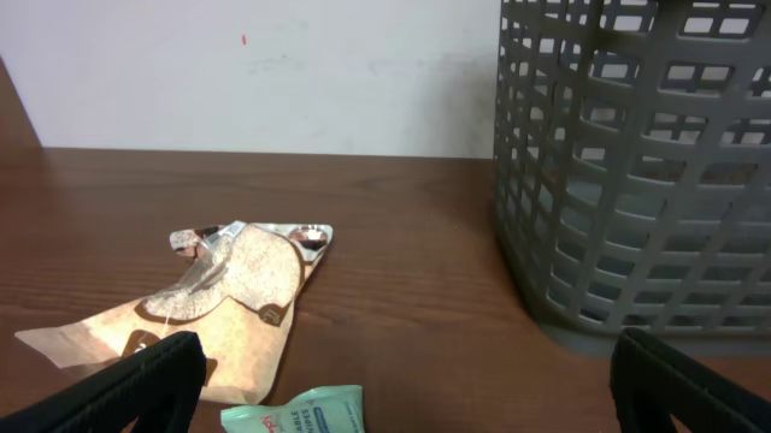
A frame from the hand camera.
Required end-effector translation to the teal wipes packet? (Unit: cm) 3.8 to the left, then 12.8 down, then 8.3 forward
if the hand moves 30 cm straight ahead, does it still fall short of the cream snack pouch at <229, 302> nope
In the left-right direction, how far is the cream snack pouch at <229, 302> from the fingers? (Unit: cm) 12.6 to the left
